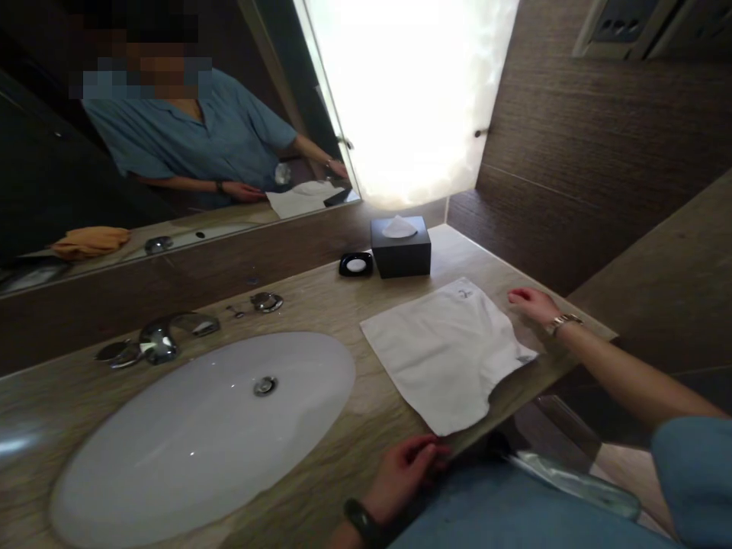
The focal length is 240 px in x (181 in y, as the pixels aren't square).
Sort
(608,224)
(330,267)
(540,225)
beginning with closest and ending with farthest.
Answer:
(608,224)
(540,225)
(330,267)

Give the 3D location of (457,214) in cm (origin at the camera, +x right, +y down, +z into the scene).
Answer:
(27.3, -24.2, 67.8)

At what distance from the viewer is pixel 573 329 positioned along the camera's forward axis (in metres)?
0.31

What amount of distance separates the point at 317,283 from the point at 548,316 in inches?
21.01

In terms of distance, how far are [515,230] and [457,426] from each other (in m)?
0.52

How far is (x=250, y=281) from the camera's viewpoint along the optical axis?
673mm

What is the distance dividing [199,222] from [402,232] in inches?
35.70

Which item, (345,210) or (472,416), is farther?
(345,210)

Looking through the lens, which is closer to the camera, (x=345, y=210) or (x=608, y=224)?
(x=608, y=224)

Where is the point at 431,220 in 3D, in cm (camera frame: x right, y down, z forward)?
(21.6, -24.0, 77.1)

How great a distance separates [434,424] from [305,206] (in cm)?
93.5

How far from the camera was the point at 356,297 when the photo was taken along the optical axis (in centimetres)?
61.1

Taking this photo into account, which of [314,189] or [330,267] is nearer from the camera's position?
[330,267]

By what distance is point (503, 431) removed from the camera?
37.82 inches

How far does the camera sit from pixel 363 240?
0.70 meters

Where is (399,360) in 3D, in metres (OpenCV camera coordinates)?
(0.068, 0.225, 0.474)

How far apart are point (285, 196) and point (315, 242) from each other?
1.656 ft

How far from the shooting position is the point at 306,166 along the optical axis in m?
2.25

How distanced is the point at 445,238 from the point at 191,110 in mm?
912

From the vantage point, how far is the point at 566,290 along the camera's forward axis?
0.47 metres

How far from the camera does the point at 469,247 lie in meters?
0.66

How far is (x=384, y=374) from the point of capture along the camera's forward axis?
0.46 metres

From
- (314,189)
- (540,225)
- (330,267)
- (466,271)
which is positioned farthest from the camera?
(314,189)
